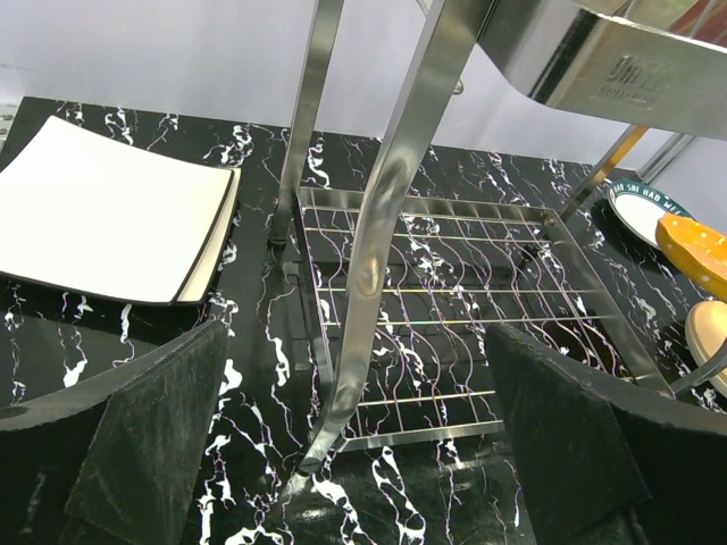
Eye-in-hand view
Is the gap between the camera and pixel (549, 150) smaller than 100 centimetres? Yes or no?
Yes.

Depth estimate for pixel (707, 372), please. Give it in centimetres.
That's 42.3 centimetres.

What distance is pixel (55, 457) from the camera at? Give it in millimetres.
That's 64 millimetres.

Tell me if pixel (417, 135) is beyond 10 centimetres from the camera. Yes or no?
Yes.

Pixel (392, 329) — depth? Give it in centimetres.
50.2 centimetres, roughly.

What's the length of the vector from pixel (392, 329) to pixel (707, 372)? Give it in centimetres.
That's roughly 31.2 centimetres.

